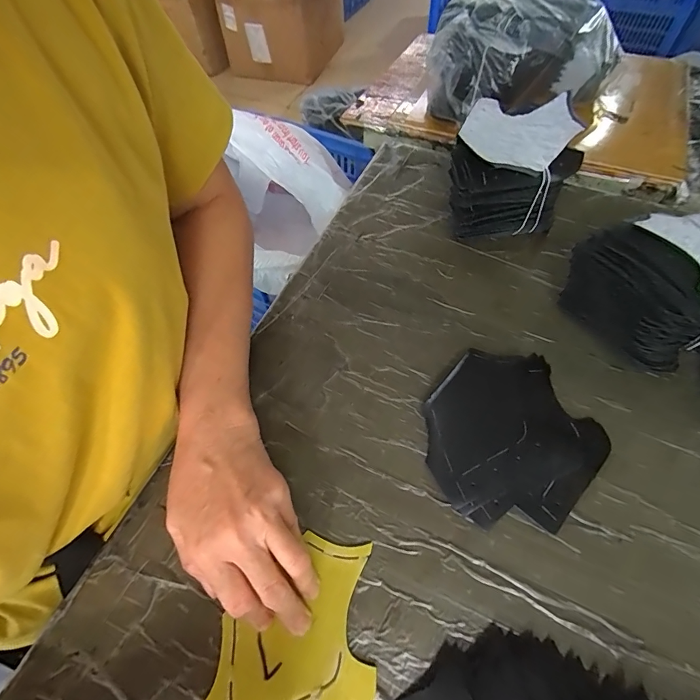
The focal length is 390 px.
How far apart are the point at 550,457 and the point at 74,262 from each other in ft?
1.139

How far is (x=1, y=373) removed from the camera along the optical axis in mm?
170

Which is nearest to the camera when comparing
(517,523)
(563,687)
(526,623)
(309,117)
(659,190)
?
(563,687)

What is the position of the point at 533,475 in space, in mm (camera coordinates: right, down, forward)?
(147, 101, 316)

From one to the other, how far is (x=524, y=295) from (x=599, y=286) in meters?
0.072

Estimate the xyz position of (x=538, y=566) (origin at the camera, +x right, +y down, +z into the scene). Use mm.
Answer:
(140, 161, 291)

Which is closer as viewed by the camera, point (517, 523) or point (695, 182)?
point (517, 523)

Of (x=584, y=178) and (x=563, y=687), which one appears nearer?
(x=563, y=687)

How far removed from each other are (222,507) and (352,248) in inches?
11.92

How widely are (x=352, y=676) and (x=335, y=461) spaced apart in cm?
14.2

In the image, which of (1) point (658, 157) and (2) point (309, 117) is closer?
(1) point (658, 157)

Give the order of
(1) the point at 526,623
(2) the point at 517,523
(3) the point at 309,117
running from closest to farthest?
(1) the point at 526,623 → (2) the point at 517,523 → (3) the point at 309,117

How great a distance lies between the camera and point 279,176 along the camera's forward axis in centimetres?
85.2

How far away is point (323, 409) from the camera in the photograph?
0.353 meters

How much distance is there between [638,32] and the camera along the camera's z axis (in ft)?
6.184

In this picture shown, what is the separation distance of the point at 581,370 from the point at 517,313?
0.261 feet

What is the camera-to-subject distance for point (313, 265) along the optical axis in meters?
0.435

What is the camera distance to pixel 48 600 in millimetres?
295

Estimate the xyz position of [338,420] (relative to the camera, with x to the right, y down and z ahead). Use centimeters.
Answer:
(-1.0, 6.3, 34.7)

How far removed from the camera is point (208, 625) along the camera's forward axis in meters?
0.274

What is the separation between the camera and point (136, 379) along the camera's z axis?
23.2 cm

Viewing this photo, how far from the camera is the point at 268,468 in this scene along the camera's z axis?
0.270 meters

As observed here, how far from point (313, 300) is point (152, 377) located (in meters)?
0.201
